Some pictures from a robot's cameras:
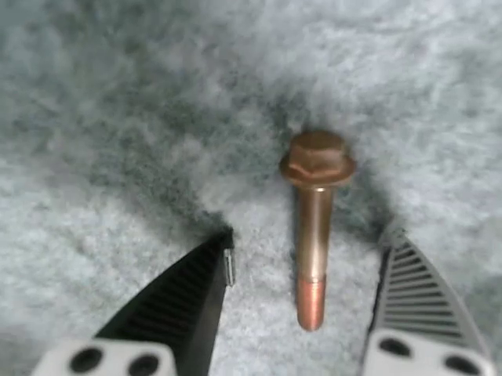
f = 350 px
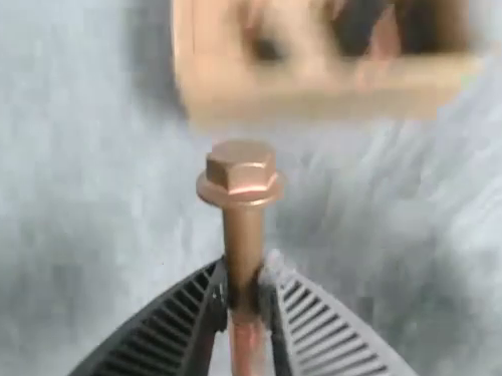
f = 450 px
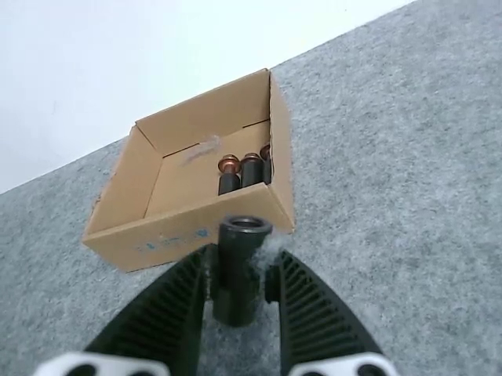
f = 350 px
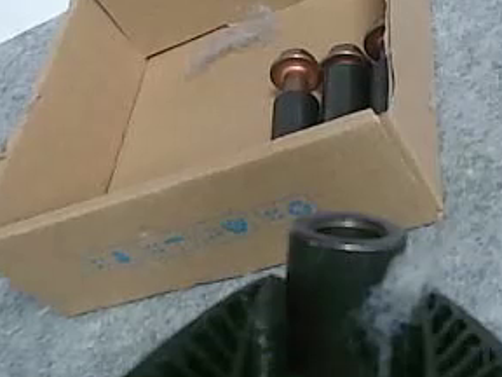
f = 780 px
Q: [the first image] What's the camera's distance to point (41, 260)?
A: Its depth is about 12.6 centimeters.
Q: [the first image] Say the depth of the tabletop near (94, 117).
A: Approximately 10.0 centimeters.
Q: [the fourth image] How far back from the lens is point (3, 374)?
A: About 30.6 centimeters.
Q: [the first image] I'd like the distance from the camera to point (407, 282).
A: Roughly 9.5 centimeters.
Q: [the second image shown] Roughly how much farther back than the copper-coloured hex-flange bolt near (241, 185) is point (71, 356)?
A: The gap is 12.5 centimeters.
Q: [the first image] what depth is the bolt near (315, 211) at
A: 10.5 centimeters.
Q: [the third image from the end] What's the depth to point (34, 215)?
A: Somewhere near 24.5 centimeters.
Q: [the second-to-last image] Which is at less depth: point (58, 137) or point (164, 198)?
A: It looks like point (164, 198) is nearer.
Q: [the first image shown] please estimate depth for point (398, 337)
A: Depth: 7.5 centimeters.
